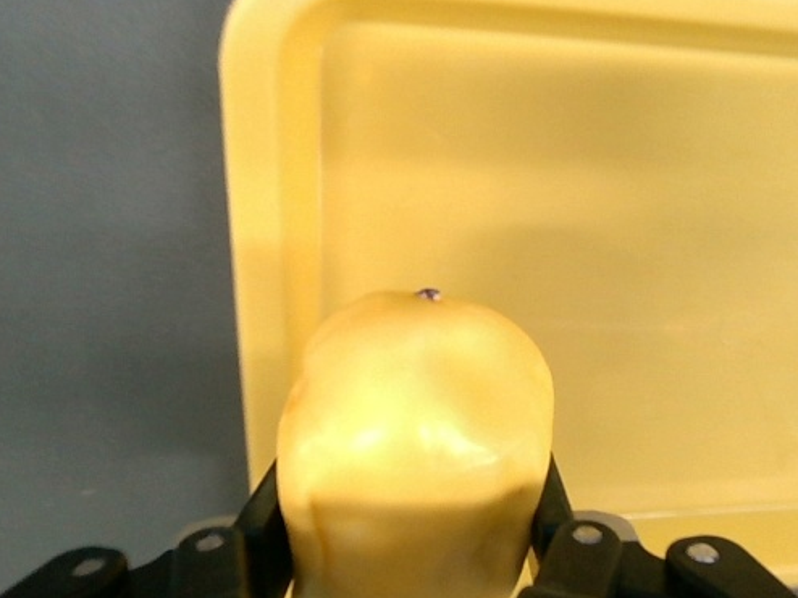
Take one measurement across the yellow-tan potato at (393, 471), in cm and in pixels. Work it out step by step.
Physical span ≈ 5.7 cm
Endpoints: (275, 471), (548, 471)
Apparent span = 548 - 275 = 273 px
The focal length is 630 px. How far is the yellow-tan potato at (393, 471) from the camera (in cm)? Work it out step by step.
Depth = focal length × physical span / apparent span = 630 × 5.7 / 273 = 13.2 cm
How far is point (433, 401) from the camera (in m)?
0.124
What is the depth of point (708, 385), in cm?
27.2
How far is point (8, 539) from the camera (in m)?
0.256
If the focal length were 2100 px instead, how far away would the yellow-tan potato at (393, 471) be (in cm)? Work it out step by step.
Depth = focal length × physical span / apparent span = 2100 × 5.7 / 273 = 43.8 cm
